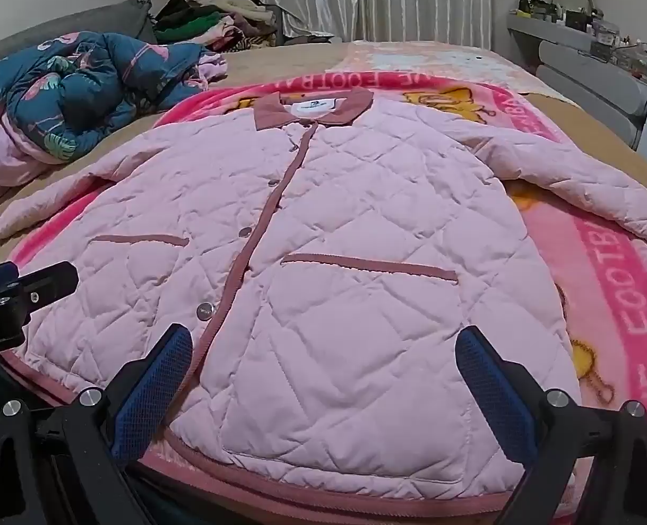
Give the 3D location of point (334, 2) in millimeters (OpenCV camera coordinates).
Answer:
(87, -2131, 2052)

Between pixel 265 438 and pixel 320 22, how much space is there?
297.0cm

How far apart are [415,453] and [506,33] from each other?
3154 millimetres

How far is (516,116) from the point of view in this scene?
1.765 ft

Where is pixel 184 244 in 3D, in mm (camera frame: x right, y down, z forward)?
(-133, -15, 291)

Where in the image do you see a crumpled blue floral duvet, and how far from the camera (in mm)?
[71, 102], 651 mm

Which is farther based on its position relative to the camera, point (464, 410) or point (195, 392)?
point (195, 392)

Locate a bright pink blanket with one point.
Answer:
(645, 304)

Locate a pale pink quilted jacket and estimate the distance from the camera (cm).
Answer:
(326, 261), 25.8 cm

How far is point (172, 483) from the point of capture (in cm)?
16.1

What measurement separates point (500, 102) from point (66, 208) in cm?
88.6

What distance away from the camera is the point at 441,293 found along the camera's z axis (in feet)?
0.739

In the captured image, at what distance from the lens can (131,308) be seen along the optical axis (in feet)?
0.779

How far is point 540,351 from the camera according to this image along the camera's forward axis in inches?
7.07

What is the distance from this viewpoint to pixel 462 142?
389mm

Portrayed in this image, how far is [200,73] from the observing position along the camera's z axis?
95.5cm

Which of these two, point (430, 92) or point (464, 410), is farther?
point (430, 92)

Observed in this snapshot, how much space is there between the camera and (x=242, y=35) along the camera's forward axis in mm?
1857

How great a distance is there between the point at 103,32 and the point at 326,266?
2.098 meters

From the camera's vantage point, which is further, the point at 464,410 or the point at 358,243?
the point at 358,243
